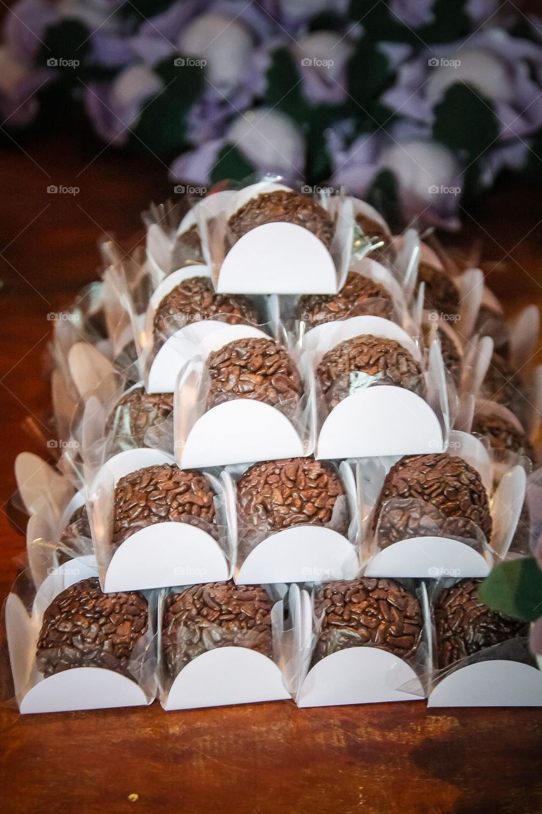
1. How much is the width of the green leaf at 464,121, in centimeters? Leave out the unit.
2.8
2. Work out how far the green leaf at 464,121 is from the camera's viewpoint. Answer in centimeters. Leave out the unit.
44.8
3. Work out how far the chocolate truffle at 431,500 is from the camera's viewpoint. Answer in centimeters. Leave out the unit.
35.1
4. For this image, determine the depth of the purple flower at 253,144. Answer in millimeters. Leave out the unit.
449
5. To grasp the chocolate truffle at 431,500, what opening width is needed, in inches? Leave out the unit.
1.3
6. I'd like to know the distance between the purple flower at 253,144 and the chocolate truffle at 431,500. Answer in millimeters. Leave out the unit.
172
